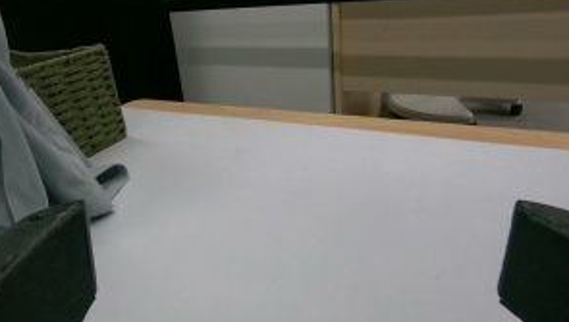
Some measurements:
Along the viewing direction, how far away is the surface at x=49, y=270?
The surface at x=49, y=270 sits 7.3cm from the camera.

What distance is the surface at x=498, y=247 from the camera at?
The z-distance from the camera to the surface at x=498, y=247 is 28.5cm.

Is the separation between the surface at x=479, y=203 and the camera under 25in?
Yep.

